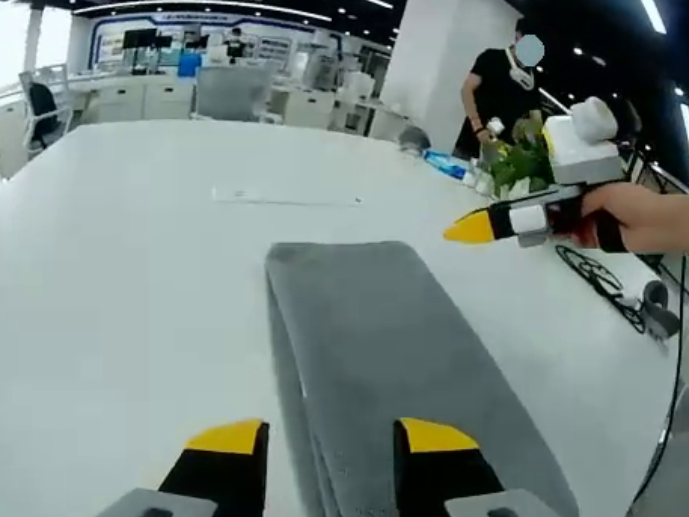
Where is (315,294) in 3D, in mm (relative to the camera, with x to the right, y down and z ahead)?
(-27, 34, 303)

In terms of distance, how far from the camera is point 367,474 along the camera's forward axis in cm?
17.1

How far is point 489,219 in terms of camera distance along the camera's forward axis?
26.8 centimetres

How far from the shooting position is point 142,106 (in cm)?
194.8

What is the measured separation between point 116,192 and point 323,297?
1.192 feet

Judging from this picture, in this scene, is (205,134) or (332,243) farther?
(205,134)

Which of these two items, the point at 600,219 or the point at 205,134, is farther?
the point at 205,134

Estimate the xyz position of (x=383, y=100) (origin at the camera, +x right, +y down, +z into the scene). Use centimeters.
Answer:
(45.7, -187.4, 344.0)

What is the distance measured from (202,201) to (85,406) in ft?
1.074

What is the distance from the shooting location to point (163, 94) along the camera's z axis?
1971mm

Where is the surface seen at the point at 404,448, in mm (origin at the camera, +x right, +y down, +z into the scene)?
(18, 55, 81)

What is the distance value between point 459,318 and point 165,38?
6.047 m

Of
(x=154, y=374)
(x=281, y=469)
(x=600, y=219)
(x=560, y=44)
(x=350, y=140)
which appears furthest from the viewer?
(x=560, y=44)

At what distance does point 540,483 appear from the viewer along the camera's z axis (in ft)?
0.546

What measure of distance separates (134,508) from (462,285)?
408mm

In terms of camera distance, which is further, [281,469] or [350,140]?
[350,140]

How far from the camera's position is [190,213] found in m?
0.386

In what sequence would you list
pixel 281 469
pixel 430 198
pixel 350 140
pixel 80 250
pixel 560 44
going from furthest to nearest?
pixel 560 44, pixel 350 140, pixel 430 198, pixel 80 250, pixel 281 469

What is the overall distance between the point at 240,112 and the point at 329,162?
180.4 centimetres

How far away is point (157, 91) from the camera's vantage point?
1.947 m

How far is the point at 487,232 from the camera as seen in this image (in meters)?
0.272

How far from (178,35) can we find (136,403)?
6053 mm

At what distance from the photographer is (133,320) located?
22.2 cm
